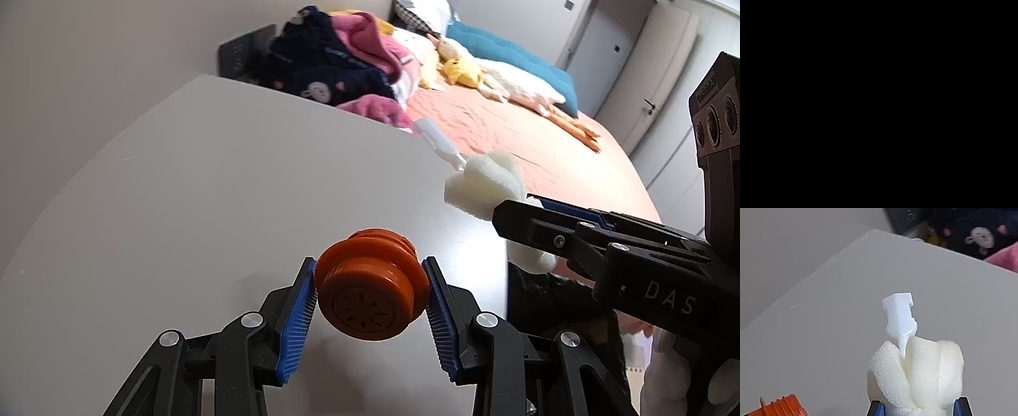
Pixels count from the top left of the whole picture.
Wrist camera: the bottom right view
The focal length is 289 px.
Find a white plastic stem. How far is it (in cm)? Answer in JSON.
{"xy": [900, 317], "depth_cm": 15.8}
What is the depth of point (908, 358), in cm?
12.3
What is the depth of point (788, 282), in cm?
46.4
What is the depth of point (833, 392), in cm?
29.1
